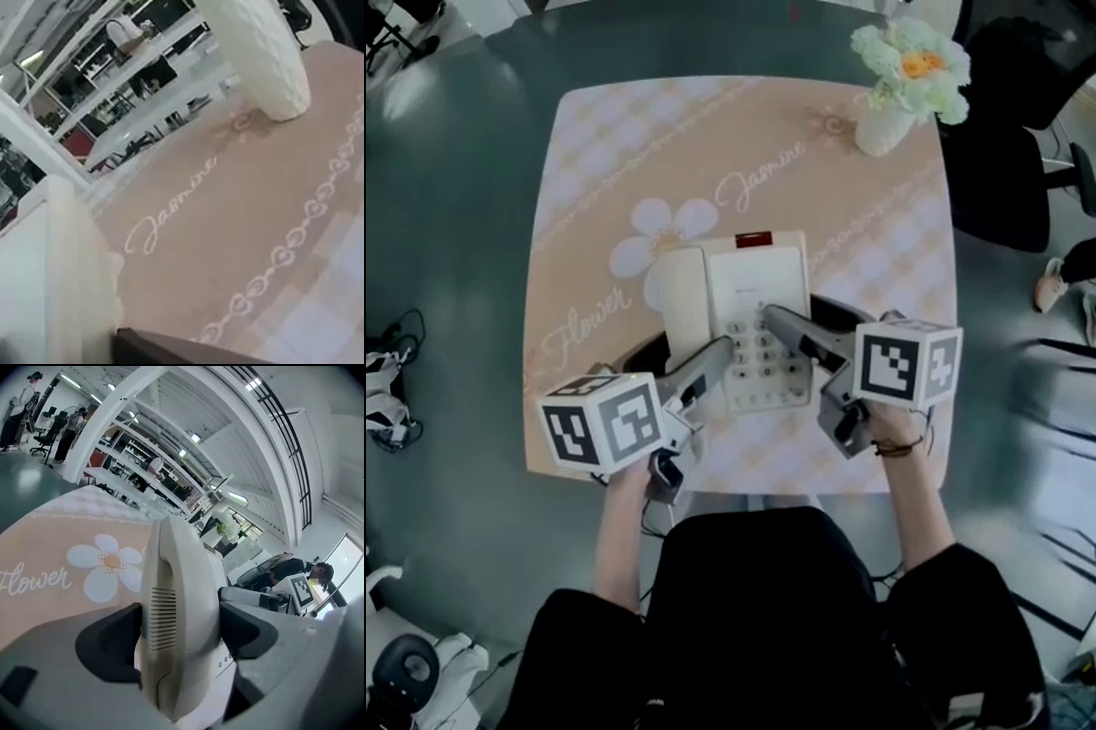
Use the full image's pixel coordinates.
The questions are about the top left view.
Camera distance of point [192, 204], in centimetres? Its depth is about 30cm.
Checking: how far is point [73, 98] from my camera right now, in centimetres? Approximately 583cm.
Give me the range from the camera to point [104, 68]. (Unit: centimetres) Somewhere near 566cm.
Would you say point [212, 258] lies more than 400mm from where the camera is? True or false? False.
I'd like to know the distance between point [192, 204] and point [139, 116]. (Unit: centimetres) About 192cm.
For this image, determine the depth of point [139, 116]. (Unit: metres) Somewhere near 2.08m.
